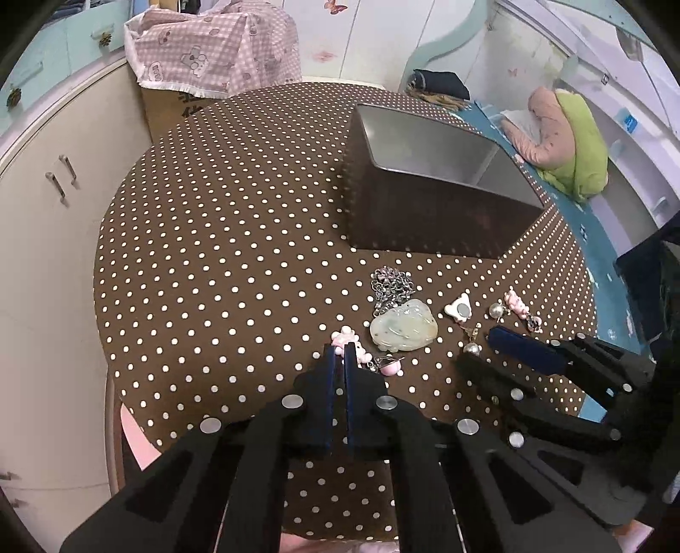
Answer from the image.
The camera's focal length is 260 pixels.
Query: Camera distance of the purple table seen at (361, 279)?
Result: no purple table in view
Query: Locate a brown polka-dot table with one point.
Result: (221, 255)
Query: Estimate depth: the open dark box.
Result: around 15.8 cm
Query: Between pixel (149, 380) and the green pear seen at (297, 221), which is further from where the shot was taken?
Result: not found
